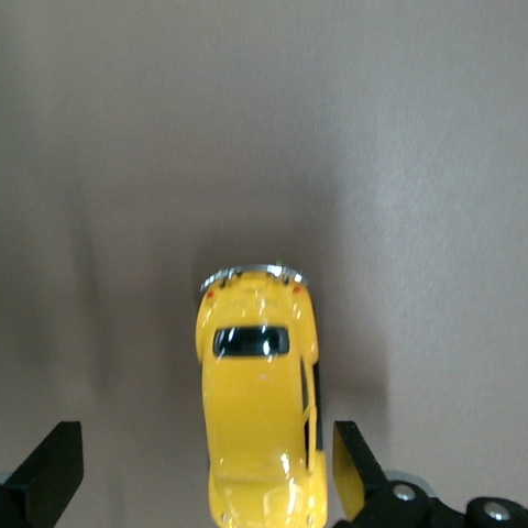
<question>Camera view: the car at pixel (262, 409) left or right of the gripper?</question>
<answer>Right</answer>
